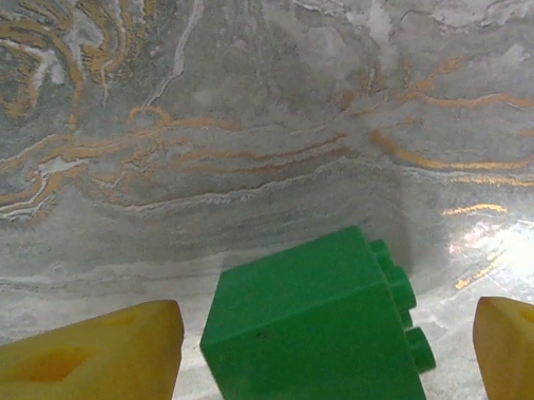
**Question:** How far away is the green brick at (316, 334) from the hand's fingertips?
**Answer:** 13 millimetres

